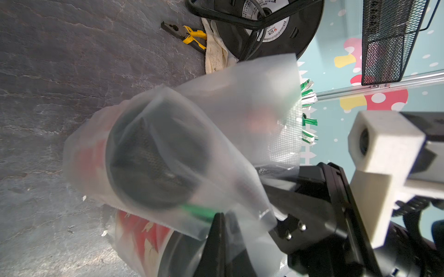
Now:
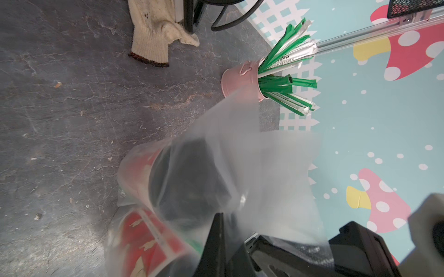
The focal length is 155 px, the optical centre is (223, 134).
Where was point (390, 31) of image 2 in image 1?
[365, 92]
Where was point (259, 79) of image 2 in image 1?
hidden
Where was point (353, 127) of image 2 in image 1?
[345, 160]
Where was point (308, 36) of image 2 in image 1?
[311, 90]
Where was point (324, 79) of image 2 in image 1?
[320, 120]
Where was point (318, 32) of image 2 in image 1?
[313, 86]
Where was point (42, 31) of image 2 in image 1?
[165, 74]
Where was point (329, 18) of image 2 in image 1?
[321, 78]
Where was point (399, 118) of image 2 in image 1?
hidden
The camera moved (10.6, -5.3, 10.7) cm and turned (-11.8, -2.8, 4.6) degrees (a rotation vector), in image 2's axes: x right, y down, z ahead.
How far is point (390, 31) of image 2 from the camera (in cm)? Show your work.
Match in image 1: (365, 92)
Lens distortion: small, but non-square pixels can throw off triangulation
Depth by eye: about 52.9 cm
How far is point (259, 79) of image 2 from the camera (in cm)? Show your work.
Match in image 1: hidden, so can't triangulate
Depth by eye: about 37.1 cm
